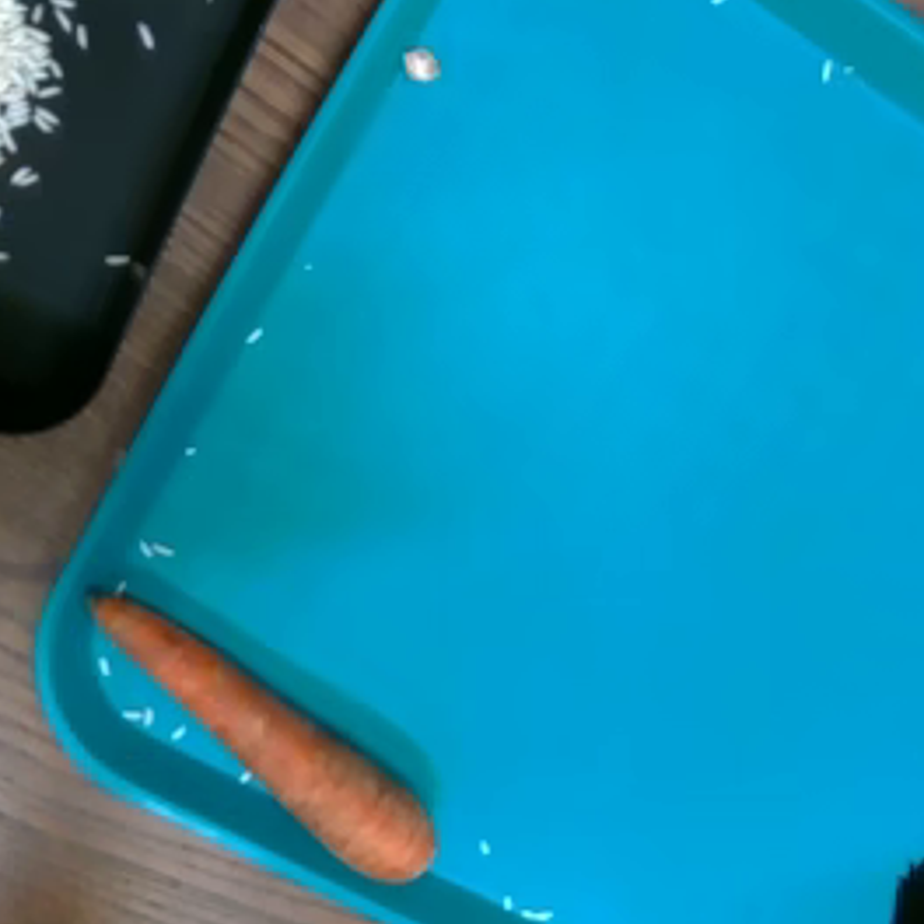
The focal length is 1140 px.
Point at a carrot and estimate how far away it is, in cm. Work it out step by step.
Position in the image: (362, 813)
Opposite edges: (100, 596), (425, 868)
Size in pixels = √((425 − 100)² + (868 − 596)²) = 424 px
True size ≈ 12.5 cm
Distance from the camera = focal length × true size ÷ size in pixels = 1140 × 12.5 ÷ 424 = 33.6 cm
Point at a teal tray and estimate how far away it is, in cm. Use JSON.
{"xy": [764, 477], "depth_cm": 34.7}
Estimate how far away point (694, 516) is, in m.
0.347
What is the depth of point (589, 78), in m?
0.316
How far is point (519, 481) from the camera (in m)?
0.339
